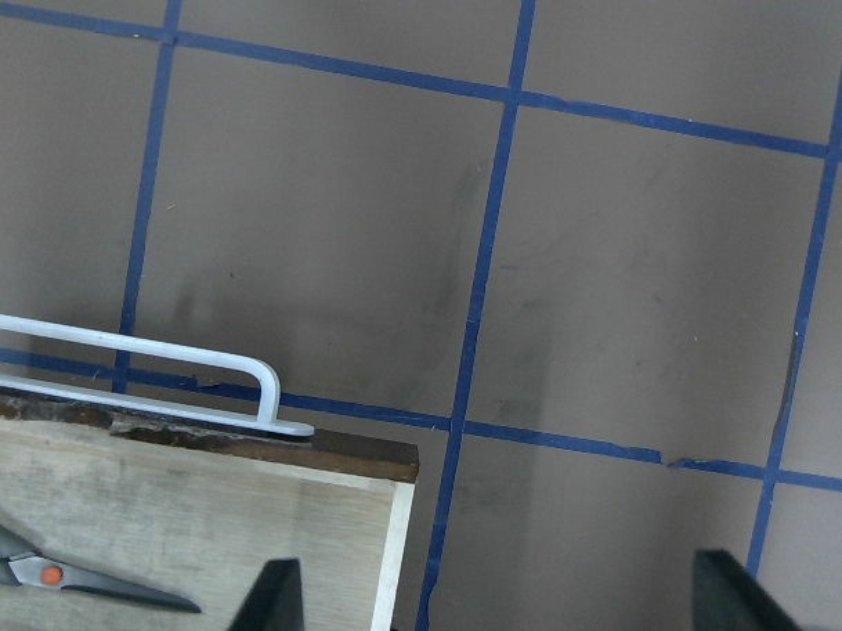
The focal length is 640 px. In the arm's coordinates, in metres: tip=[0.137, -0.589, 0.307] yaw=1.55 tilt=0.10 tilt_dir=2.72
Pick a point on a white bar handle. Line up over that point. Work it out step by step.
White bar handle: pixel (118, 342)
Going straight down, the gripper lands at: (450, 409)
Offset right in the image ≈ -0.167 m
Offset up in the image ≈ 0.056 m
Image right, in the arm's axes = (cos(yaw), sin(yaw)) = (cos(1.55), sin(1.55)) = (0.021, 1.000)
Image up, in the arm's axes = (-sin(yaw), cos(yaw)) = (-1.000, 0.021)
Move = offset right × image right + offset up × image up = -0.167 × (0.021, 1.000) + 0.056 × (-1.000, 0.021) = (-0.060, -0.166) m
Goal = tip + move = (0.137, -0.589) + (-0.060, -0.166) = (0.077, -0.755) m
Length of the move = √((-0.060)² + (-0.166)²) = 0.177 m
Lined up before the move (within 0.02 m)? 0.177 ≥ 0.02, so no
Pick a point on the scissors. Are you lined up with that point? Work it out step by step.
Scissors: pixel (25, 566)
Going straight down, the gripper lands at: (450, 409)
Offset right in the image ≈ -0.233 m
Offset up in the image ≈ -0.065 m
Image right, in the arm's axes = (cos(yaw), sin(yaw)) = (cos(1.55), sin(1.55)) = (0.021, 1.000)
Image up, in the arm's axes = (-sin(yaw), cos(yaw)) = (-1.000, 0.021)
Move = offset right × image right + offset up × image up = -0.233 × (0.021, 1.000) + (-0.065) × (-1.000, 0.021) = (0.060, -0.234) m
Goal = tip + move = (0.137, -0.589) + (0.060, -0.234) = (0.197, -0.823) m
Length of the move = √(0.060² + (-0.234)²) = 0.242 m
Lined up (within 0.02 m)? 0.242 ≥ 0.02, so no
